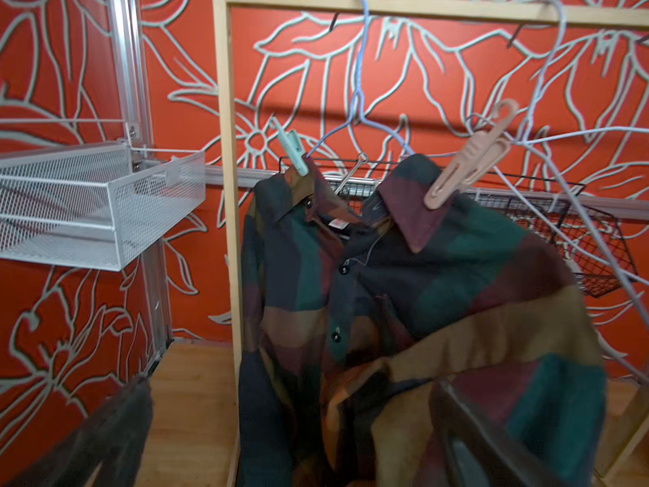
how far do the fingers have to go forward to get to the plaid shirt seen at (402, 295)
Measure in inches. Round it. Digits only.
5

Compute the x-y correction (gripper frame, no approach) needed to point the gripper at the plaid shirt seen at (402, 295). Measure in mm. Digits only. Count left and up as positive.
(-101, -70)

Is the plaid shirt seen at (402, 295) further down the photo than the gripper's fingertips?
no

